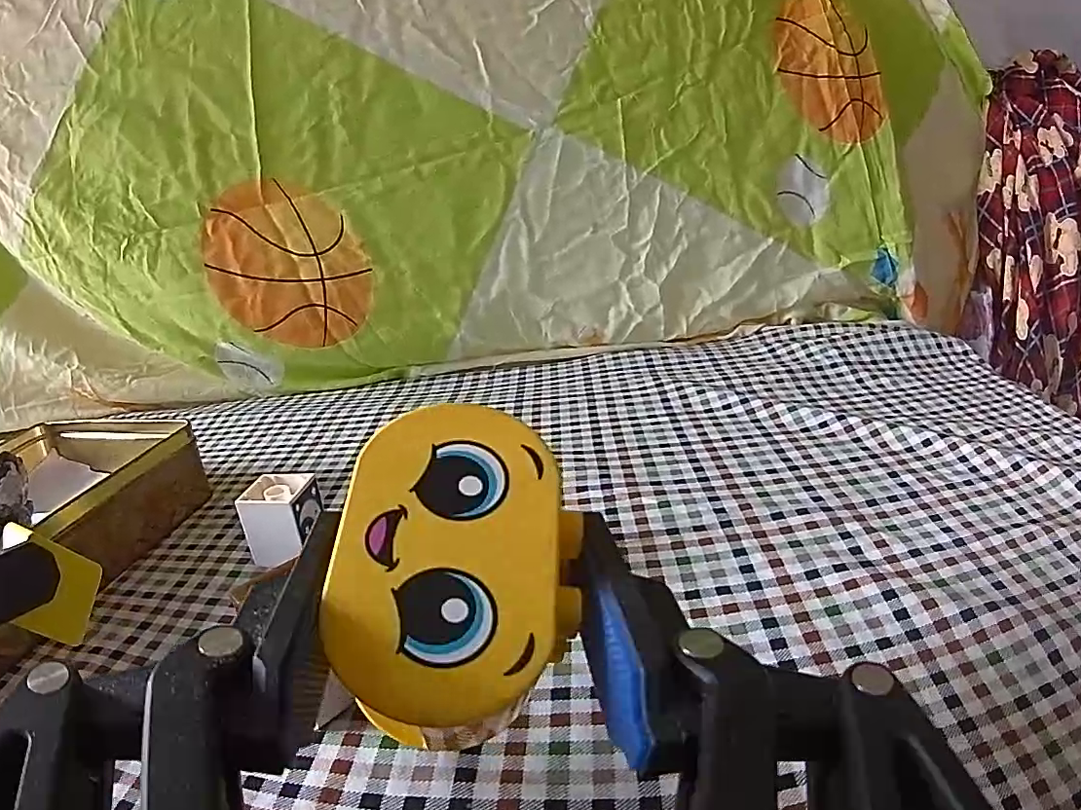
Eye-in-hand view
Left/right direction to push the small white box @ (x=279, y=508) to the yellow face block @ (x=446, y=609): right.
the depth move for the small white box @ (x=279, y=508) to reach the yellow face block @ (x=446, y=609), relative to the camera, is closer
